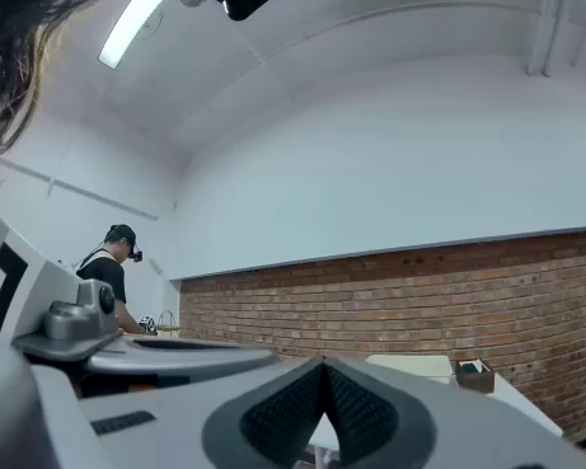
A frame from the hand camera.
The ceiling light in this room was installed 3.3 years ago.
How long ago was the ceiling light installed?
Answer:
3.3 years ago
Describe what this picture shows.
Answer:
A tilted wide-angle view from a gripper shows a white room with a brick lower wall, a person in a dark cap working at the left, and a table with some items on it at the right.
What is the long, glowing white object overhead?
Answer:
It is a ceiling light.
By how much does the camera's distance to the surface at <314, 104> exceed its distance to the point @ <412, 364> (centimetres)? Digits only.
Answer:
91
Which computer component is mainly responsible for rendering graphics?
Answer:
The graphics processing unit, or GPU, is mainly responsible for rendering graphics.
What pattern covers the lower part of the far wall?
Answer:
It has rows of reddish-brown bricks with visible mortar lines.
